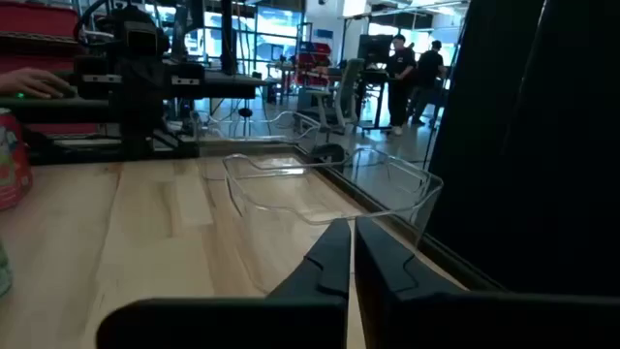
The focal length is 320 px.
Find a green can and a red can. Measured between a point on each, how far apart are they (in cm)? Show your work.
Green can: pixel (5, 271), depth ≈ 29.7 cm
Red can: pixel (15, 173), depth ≈ 45.9 cm
Difference in the image plane ≈ 17.3 cm
Depth difference = 45.9 − 29.7 = 16.2 cm
Distance = √(difference in the image plane² + depth difference²) = √(17.3² + 16.2²) = 23.7 cm
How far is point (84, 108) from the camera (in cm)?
89.0
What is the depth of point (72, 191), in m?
0.51
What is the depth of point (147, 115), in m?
0.66
